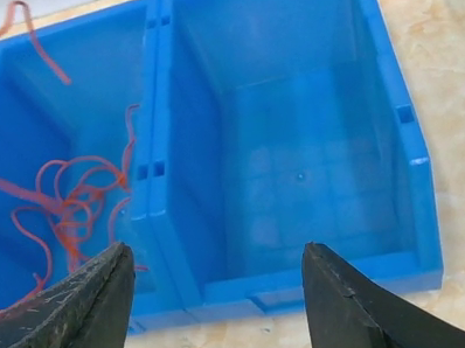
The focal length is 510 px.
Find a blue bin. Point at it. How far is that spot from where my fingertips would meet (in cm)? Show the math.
Where the fingertips would meet: at (219, 252), depth ≈ 14.9 cm
Blue bin: at (289, 166), depth ≈ 40.6 cm
Forward = object depth - fingertip depth = 40.6 - 14.9 = 25.7 cm
Right of the fingertips ≈ 4.9 cm
Down from the fingertips ≈ -3.3 cm
Total distance = √(forward² + right² + down²) = √(25.7² + 4.9² + (-3.3)²) = 26.4 cm
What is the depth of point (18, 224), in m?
0.388
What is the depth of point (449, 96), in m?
0.401
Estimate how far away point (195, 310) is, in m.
0.311
